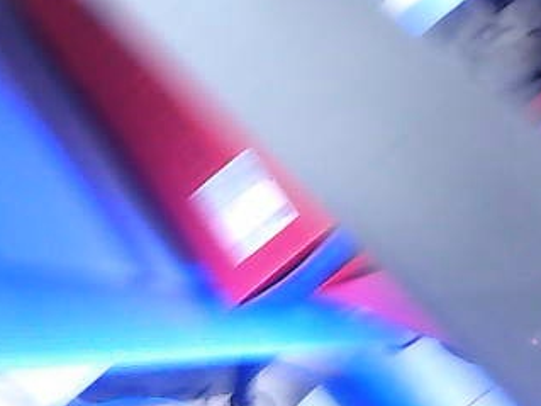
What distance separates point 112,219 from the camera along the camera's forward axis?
0.494 m

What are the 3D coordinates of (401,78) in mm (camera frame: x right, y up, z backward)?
(19, 18, -112)

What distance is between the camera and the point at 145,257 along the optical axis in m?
0.500

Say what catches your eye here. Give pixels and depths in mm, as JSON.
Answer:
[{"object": "red box", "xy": [178, 148], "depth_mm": 550}]

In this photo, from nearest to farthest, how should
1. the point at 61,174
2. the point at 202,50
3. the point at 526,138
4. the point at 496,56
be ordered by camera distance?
the point at 526,138 < the point at 202,50 < the point at 61,174 < the point at 496,56

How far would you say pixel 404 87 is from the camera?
4.38 inches

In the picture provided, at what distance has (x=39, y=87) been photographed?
520 mm

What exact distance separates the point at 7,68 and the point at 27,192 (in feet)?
0.344

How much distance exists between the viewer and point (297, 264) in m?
0.563

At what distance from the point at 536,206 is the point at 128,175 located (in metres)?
0.470

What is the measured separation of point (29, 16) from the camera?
0.545m

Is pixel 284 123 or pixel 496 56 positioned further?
pixel 496 56

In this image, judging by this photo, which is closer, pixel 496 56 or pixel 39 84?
pixel 39 84

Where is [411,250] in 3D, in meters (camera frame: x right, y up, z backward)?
(0.020, -0.007, -0.107)

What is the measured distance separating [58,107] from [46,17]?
0.071 m

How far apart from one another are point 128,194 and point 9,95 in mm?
99

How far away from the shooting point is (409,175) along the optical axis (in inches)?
4.29

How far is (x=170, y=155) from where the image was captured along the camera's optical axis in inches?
21.68
